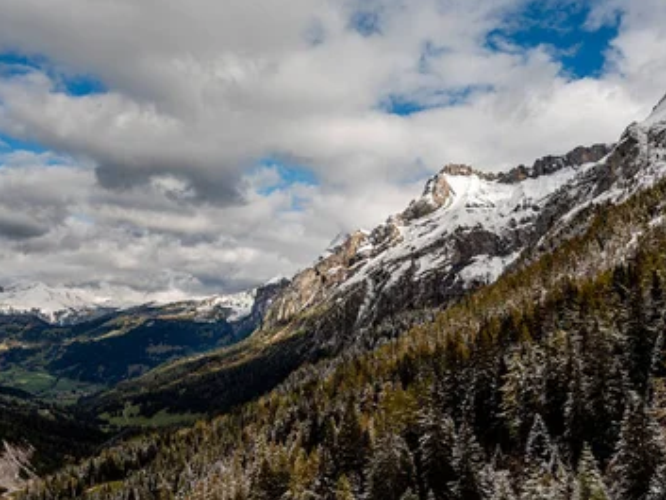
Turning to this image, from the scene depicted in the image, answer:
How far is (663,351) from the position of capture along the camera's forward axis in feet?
231

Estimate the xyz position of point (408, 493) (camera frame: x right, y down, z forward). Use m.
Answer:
(9.24, 28.48, 72.54)

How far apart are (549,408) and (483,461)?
1189 centimetres

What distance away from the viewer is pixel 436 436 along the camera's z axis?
79105 mm

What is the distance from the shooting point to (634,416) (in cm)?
5804

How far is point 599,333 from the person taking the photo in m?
76.2

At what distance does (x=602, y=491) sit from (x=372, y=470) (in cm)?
3081

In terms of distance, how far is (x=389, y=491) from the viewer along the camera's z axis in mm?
76162

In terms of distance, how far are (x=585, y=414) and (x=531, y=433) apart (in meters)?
6.93

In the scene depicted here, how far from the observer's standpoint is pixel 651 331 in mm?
76082

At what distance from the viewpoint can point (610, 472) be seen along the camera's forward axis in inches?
2440

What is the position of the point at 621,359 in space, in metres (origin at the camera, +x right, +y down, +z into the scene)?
(37.82, 14.24, 76.17)

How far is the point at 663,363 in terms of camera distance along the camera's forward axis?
231 ft

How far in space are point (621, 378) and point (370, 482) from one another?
110 feet

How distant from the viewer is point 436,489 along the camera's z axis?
251 ft

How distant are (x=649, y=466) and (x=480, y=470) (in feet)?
69.5

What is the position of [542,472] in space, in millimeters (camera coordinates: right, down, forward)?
(23123, 24238, 65620)

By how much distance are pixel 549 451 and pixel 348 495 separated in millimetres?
25225
